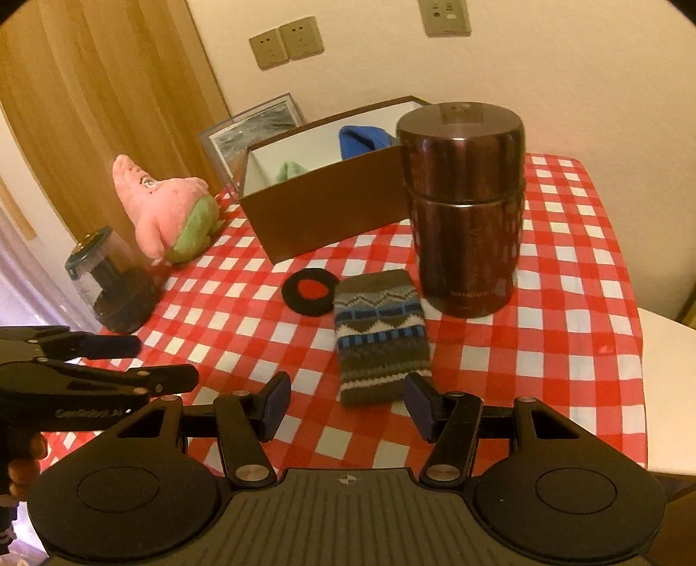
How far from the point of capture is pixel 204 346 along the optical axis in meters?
0.393

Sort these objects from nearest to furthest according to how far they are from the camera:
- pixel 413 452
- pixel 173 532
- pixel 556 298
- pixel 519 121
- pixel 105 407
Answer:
pixel 173 532, pixel 105 407, pixel 519 121, pixel 413 452, pixel 556 298

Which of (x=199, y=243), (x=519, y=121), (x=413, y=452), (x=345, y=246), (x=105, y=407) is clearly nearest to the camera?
(x=105, y=407)

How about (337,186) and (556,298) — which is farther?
(337,186)

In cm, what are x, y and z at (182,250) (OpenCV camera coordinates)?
(-27.6, -8.7, 50.0)

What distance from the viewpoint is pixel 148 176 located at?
49.7cm

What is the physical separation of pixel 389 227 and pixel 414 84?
0.324 m

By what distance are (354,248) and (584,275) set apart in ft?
0.993

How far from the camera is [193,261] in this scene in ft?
1.747

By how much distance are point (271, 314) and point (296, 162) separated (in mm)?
343

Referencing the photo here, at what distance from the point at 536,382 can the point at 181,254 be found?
544 mm

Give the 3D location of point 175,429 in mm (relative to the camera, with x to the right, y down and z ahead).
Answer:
(-42, 32, 69)

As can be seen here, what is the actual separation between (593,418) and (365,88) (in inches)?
25.96

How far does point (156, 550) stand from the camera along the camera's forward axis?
32mm

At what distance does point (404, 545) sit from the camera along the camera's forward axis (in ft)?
0.129

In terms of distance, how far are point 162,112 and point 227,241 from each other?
34.3 centimetres

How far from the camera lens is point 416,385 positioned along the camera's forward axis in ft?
0.370

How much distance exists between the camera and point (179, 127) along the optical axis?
0.574m

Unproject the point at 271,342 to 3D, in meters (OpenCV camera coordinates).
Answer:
(-0.086, 0.047, 0.371)

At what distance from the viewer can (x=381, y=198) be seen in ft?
1.387

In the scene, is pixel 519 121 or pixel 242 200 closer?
pixel 519 121

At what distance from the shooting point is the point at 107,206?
0.465 meters

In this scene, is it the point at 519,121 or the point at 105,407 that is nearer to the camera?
the point at 105,407
